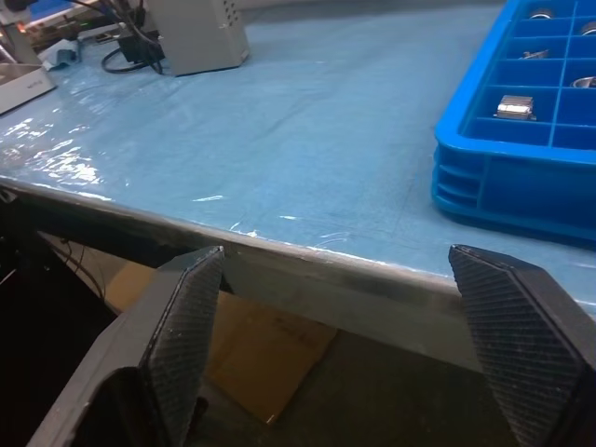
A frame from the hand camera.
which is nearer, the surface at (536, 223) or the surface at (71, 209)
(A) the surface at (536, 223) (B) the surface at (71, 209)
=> (A) the surface at (536, 223)
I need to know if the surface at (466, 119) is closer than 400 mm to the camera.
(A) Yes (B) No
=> (A) Yes
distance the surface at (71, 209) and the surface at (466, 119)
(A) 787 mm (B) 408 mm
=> (B) 408 mm
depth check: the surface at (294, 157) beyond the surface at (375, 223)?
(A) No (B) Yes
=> (B) Yes
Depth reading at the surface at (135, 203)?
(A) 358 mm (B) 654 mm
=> (A) 358 mm
